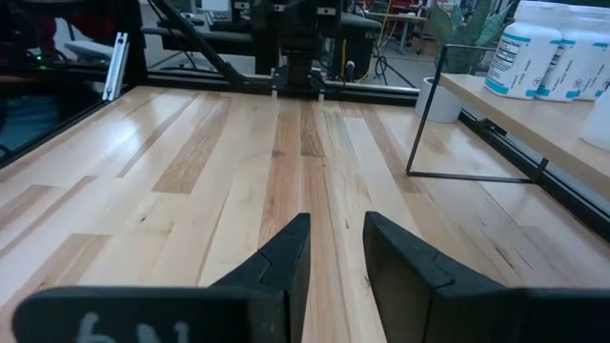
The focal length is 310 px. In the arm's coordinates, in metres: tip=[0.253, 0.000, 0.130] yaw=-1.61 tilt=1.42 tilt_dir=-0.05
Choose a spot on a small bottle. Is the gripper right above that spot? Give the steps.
Small bottle: at (530, 39)
Spot straight below the gripper: below the picture
Offset right in the picture ≈ 0.187 m
Offset up in the picture ≈ 0.218 m
Picture right, in the arm's axes = (cos(yaw), sin(yaw)) = (cos(-1.61), sin(-1.61)) = (-0.039, -0.999)
Picture up, in the arm's axes = (-sin(yaw), cos(yaw)) = (0.999, -0.039)
Move = offset right * picture right + offset up * picture up = 0.187 * (-0.039, -0.999) + 0.218 * (0.999, -0.039) = (0.210, -0.195) m
Target = tip + move = (0.253, 0.000) + (0.210, -0.195) = (0.463, -0.195) m
Length of the move = sqrt(0.210^2 + (-0.195)^2) = 0.287 m
Lined up (within 0.02 m)? 0.287 >= 0.02, so no
